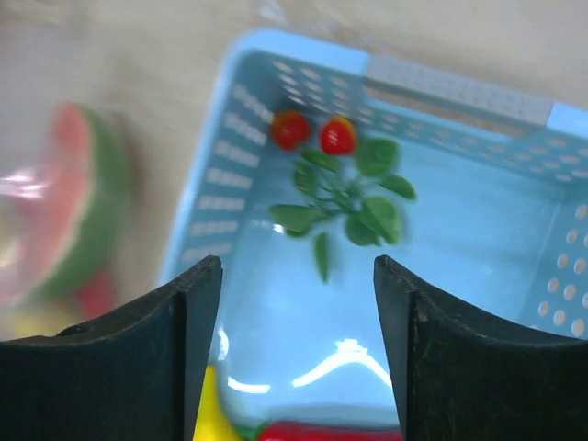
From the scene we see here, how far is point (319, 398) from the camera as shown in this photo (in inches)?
9.94

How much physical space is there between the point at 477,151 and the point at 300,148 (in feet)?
0.357

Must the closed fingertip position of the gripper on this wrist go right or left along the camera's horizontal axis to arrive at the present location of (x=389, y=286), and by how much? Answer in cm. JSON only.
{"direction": "right", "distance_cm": 3.2}

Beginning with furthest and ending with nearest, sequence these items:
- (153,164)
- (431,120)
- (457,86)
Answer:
(153,164) → (431,120) → (457,86)

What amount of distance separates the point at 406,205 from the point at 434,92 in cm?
9.5

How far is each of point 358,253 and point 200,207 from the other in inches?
4.38

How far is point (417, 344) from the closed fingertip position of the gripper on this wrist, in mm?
65

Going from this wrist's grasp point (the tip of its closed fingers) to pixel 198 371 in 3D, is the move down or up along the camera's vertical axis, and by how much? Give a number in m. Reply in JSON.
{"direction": "down", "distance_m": 0.031}

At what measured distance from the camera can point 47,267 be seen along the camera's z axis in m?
0.223

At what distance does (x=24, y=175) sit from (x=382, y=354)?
1.014 feet

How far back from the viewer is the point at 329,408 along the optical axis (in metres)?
0.252

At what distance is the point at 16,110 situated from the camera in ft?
0.935

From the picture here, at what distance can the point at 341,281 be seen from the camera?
0.247 metres

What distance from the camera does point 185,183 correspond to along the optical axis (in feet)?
0.869

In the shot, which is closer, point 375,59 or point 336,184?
point 375,59

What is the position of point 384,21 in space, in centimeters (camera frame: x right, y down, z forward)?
(5.6, -13.5, 23.7)

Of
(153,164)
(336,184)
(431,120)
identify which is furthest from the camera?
(153,164)

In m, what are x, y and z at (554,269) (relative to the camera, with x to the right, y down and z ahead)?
(0.149, 0.026, 0.208)

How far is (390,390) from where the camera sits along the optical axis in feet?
0.802

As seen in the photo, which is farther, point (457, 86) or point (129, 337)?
point (457, 86)

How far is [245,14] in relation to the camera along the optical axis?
0.827 ft

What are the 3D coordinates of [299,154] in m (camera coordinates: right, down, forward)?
(-0.001, -0.048, 0.245)

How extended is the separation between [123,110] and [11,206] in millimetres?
125

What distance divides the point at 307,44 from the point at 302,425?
0.235m

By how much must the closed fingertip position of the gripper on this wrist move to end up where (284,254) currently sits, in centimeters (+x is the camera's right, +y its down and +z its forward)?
(-1.0, 0.4, 10.2)

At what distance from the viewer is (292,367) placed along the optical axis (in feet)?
0.835

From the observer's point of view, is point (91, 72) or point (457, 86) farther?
point (91, 72)
